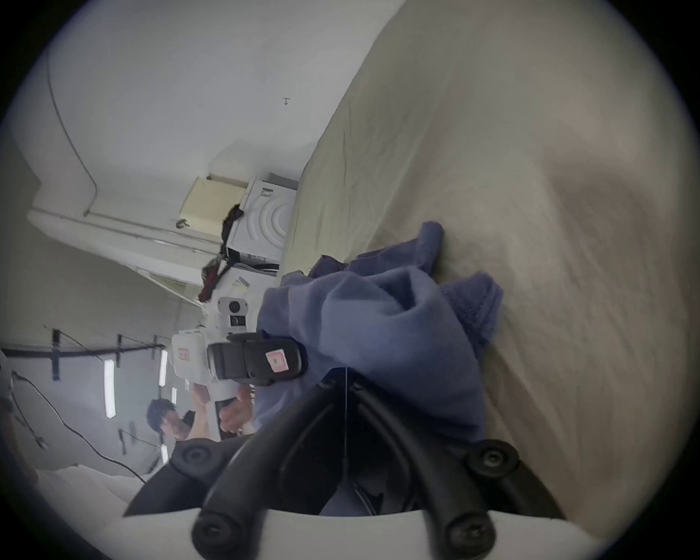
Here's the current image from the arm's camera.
Compute the depth of the spot at (374,126) in camera coordinates.
[A] 14.5 centimetres
[B] 38.0 centimetres
[C] 23.5 centimetres

[C]

Compute the depth of the spot at (368,407) in camera coordinates.
[A] 7.3 centimetres
[B] 4.6 centimetres

[A]

Compute the depth of the spot at (273,181) in camera coordinates.
[A] 149.3 centimetres
[B] 100.1 centimetres

[A]

Compute the depth of the spot at (237,267) in camera coordinates.
[A] 110.3 centimetres
[B] 362.9 centimetres
[C] 200.1 centimetres

[A]

Compute the depth of the spot at (420,368) in camera coordinates.
[A] 7.4 centimetres
[B] 15.7 centimetres
[C] 3.5 centimetres

[A]

Compute the depth of the spot at (237,134) in camera coordinates.
[A] 103.4 centimetres
[B] 377.9 centimetres
[C] 159.2 centimetres
[D] 245.3 centimetres

[A]

From this vantage point, how far off is the spot at (236,159)?
[A] 425.2 centimetres
[B] 68.2 centimetres
[C] 125.5 centimetres
[D] 231.0 centimetres

[C]

Next, the distance between the spot at (374,126) and the spot at (237,267).
[A] 110.8 centimetres
[B] 59.6 centimetres

[A]

